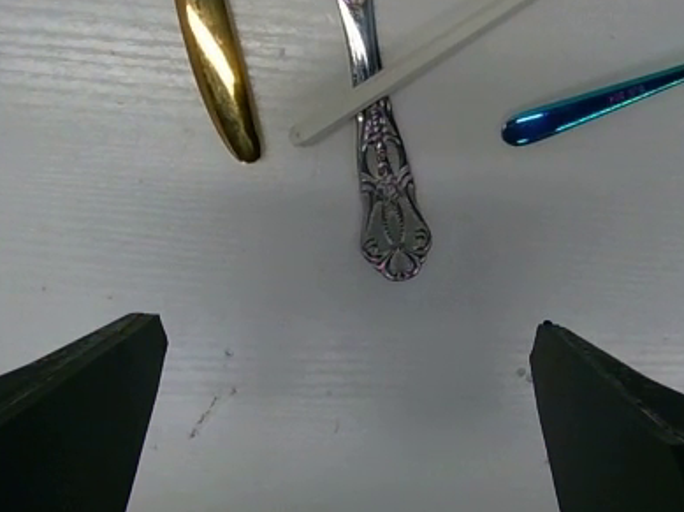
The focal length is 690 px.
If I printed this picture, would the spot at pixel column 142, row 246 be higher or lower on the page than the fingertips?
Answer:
Higher.
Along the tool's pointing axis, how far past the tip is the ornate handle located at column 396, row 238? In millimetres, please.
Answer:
Approx. 87 millimetres.
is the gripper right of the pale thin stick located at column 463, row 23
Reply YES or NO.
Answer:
NO.
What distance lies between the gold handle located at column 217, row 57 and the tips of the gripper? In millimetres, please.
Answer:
Approx. 129 millimetres.
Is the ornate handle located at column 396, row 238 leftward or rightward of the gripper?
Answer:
Right.
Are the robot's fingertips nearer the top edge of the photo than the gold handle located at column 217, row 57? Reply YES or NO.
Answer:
NO.
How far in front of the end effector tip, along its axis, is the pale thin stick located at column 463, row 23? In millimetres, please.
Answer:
Approx. 136 millimetres.
